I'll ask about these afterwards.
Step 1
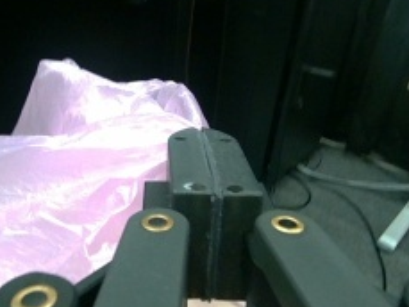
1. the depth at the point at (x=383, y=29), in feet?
6.5 ft
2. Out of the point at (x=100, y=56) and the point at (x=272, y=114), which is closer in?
the point at (x=100, y=56)
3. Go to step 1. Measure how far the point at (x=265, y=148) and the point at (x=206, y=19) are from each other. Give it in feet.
2.0 ft
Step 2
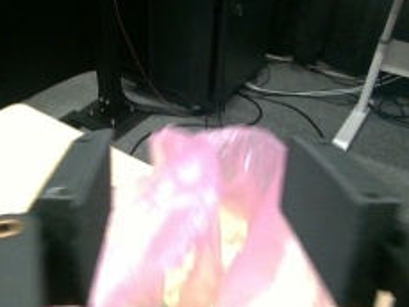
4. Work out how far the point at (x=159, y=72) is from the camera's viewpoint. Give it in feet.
5.5 ft
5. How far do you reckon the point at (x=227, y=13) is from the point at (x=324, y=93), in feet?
2.4 ft
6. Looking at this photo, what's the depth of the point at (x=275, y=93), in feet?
6.3 ft
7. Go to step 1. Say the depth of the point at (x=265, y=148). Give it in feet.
5.7 ft
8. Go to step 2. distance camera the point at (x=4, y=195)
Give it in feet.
1.7 ft
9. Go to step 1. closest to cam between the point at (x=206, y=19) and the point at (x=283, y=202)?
the point at (x=206, y=19)
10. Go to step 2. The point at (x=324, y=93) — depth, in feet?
6.4 ft
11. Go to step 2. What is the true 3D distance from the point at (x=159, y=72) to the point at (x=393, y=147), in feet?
3.3 ft
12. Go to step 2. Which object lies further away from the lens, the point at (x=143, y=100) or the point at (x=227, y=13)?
the point at (x=143, y=100)
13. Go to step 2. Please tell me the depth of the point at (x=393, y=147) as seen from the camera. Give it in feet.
5.5 ft
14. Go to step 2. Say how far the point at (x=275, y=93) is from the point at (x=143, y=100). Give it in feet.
2.1 ft
